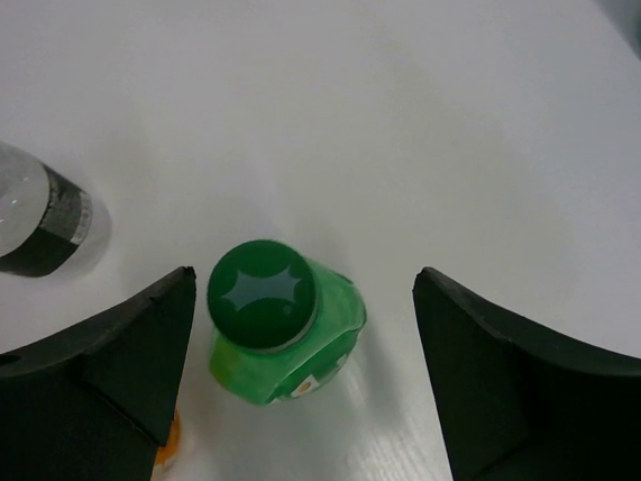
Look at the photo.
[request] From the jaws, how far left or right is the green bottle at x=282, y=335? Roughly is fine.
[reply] In the left-right direction, the green bottle at x=282, y=335 is displaced from the claw by 5 mm to the left.
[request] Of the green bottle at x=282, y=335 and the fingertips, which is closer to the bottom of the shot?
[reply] The green bottle at x=282, y=335 is nearer the bottom of the shot than the fingertips.
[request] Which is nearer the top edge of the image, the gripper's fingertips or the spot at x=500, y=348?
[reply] The gripper's fingertips are nearer the top of the image than the spot at x=500, y=348.
